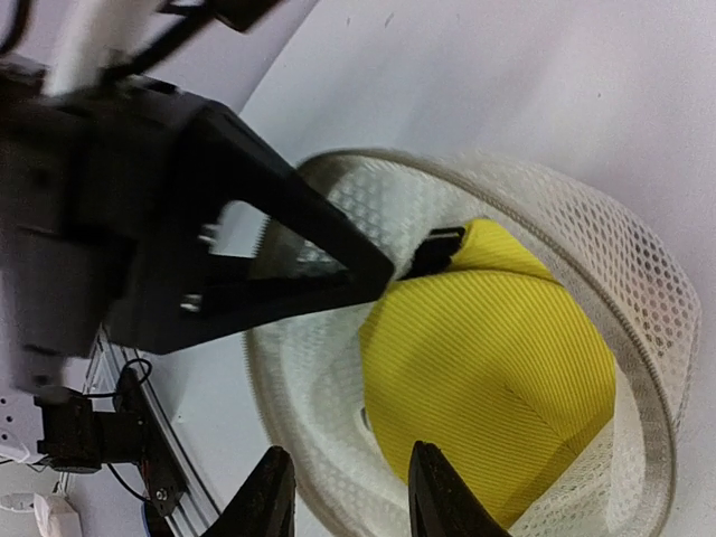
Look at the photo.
What's the along-axis gap between the gripper tips and the laundry bag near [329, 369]? The laundry bag lies ahead of the gripper tips, along the gripper axis, by 5.1 centimeters.
So if I just push forward from here, do I pass within 3.3 centimeters of the laundry bag? Yes
